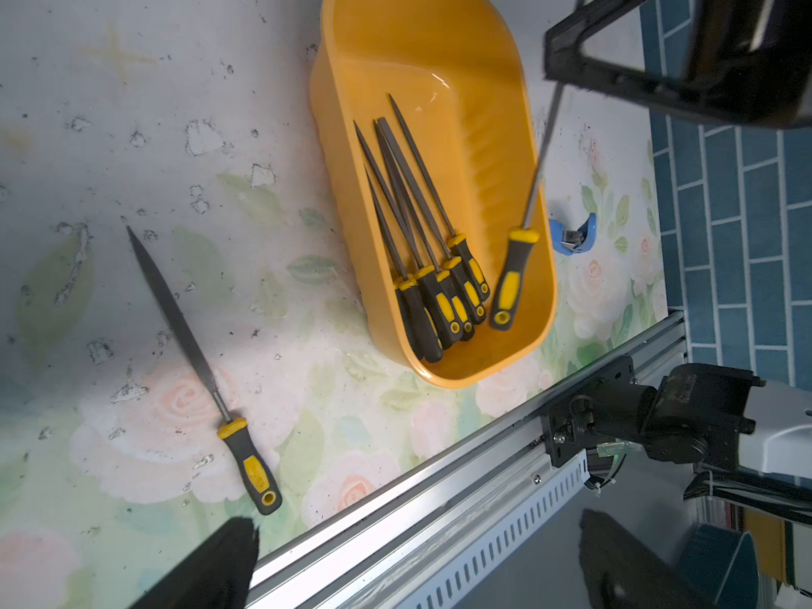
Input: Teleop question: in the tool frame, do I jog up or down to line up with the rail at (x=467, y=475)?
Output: Down.
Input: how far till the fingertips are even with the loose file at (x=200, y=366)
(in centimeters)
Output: 10.6 cm.
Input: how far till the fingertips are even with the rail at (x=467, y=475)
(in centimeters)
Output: 16.4 cm.
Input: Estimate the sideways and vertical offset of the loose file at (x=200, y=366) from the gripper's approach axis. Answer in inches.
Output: 5.1 in to the left and 1.0 in down.
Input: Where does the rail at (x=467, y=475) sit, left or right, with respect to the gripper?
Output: Right.
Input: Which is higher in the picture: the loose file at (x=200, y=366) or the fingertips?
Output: The loose file at (x=200, y=366).
